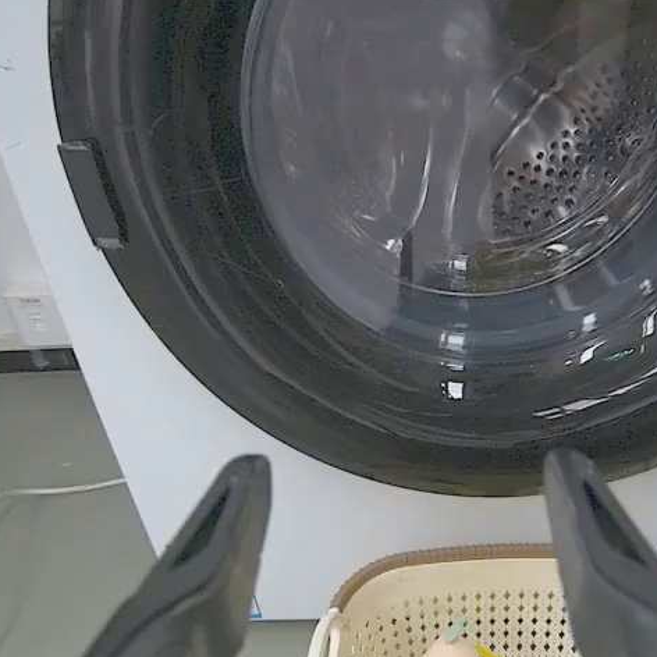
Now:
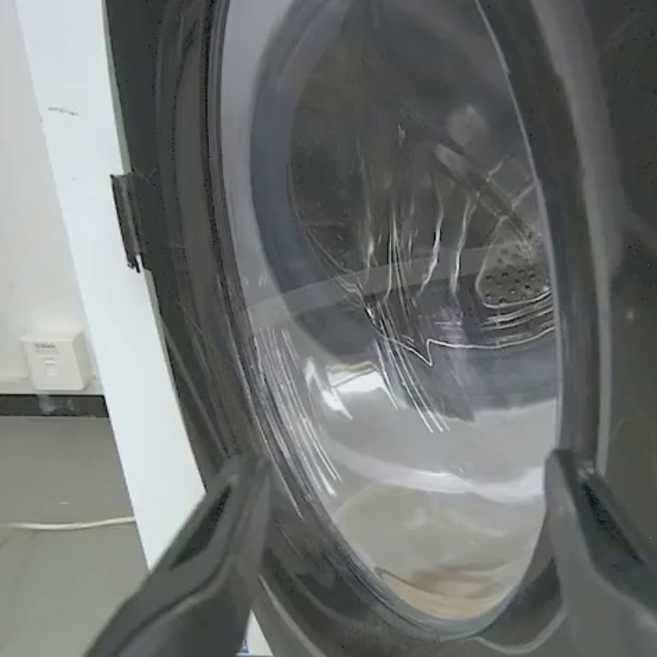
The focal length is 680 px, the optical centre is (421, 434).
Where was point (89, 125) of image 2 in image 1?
[26, 82]
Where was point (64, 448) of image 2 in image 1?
[59, 406]
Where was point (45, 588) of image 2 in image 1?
[53, 556]
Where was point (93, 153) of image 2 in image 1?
[33, 112]
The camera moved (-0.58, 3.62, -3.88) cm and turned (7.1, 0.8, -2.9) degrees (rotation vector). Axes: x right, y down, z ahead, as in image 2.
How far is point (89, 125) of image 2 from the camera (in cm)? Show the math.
Match in image 1: (26, 82)
Lens distortion: too large to triangulate
Depth ≈ 43.9 cm
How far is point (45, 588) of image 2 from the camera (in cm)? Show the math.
Match in image 1: (53, 556)
Lens distortion: small
Corrected for the turn = (53, 556) rotated by (-7.1, -0.8, 2.9) degrees = (22, 627)
Disparity in y = 627 - 588 = 39 px
Pixels from centre = 627 - 434 = 193 px
Depth = (focal length × move down - pixels from centre × move ahead) / disparity = (680 × 3.62 - 193 × (-3.88)) / 39 = (2461.6 - (-748.84)) / 39 = 3210.44 / 39 = 82.3 cm
